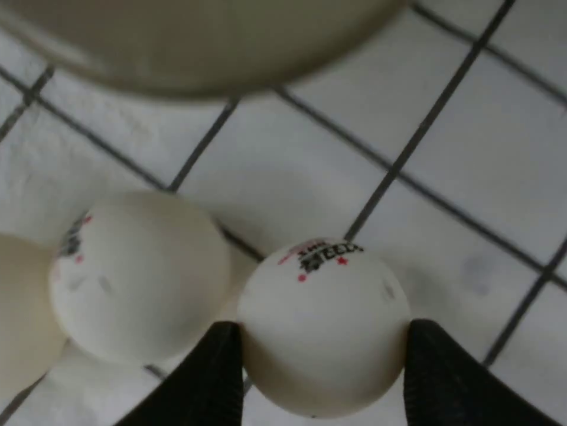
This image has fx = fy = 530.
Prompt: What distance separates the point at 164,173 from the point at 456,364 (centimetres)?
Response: roughly 9.3 centimetres

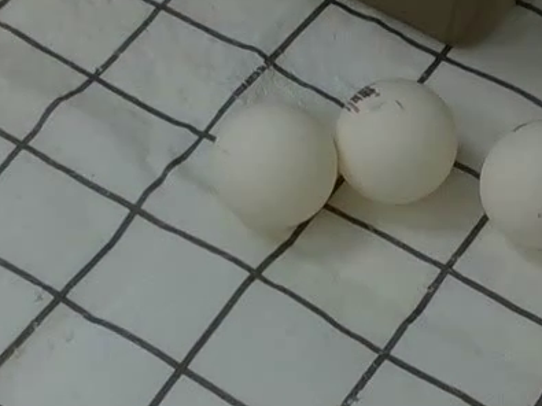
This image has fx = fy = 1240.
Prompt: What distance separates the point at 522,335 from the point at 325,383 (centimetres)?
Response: roughly 6.4 centimetres

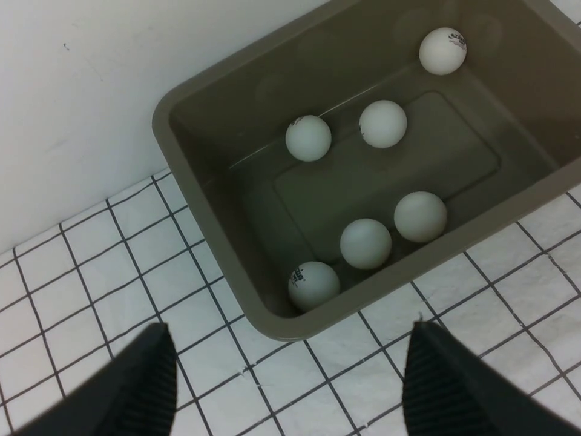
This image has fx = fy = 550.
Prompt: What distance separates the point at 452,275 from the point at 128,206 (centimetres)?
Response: roughly 29.2 centimetres

